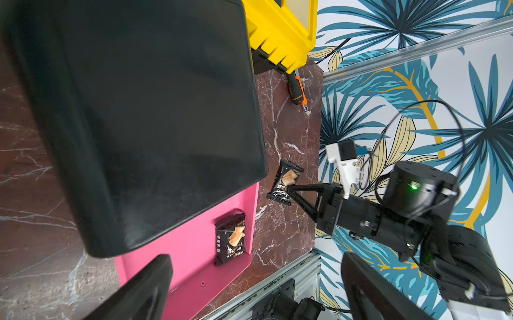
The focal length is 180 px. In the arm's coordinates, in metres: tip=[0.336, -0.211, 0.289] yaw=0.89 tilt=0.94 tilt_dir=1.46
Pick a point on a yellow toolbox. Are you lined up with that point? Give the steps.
Yellow toolbox: at (282, 21)
Where the gripper would land if it went straight down: (180, 222)
Gap right in the image ≈ 0.155 m
Gap up in the image ≈ 0.238 m
Image right, in the arm's axes = (cos(yaw), sin(yaw)) = (cos(0.89), sin(0.89)) = (0.629, 0.777)
Image up, in the arm's axes = (-sin(yaw), cos(yaw)) = (-0.777, 0.629)
Move = gap right * image right + gap up * image up = 0.155 * (0.629, 0.777) + 0.238 * (-0.777, 0.629) = (-0.087, 0.270) m
Goal = tip + move = (0.336, -0.211) + (-0.087, 0.270) = (0.249, 0.059) m
Length of the move = sqrt((-0.087)^2 + 0.270^2) = 0.284 m
Lined up (within 0.02 m)? 0.284 >= 0.02, so no
